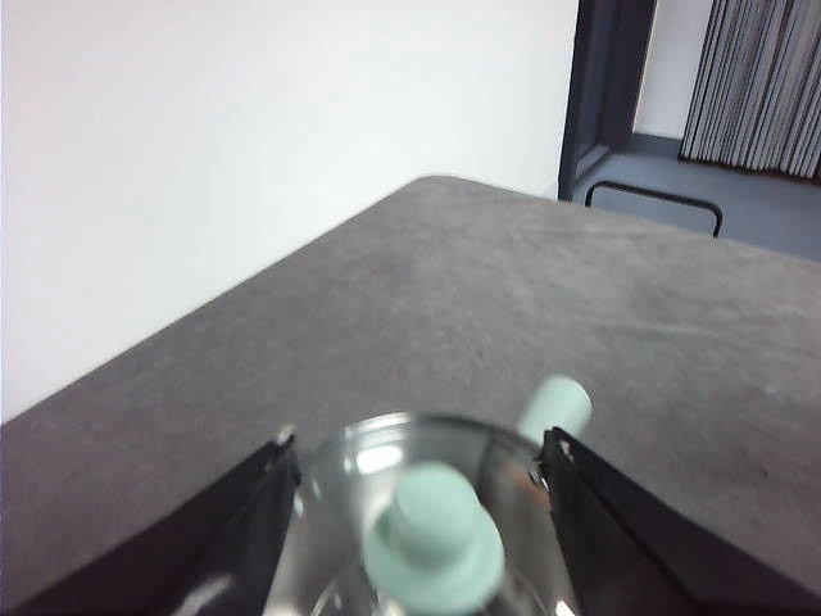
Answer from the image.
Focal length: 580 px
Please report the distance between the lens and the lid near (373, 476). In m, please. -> Approximately 0.28 m.
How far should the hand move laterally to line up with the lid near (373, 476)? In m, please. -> 0.02 m to the left.
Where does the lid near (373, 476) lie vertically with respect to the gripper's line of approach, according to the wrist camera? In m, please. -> 0.10 m down.
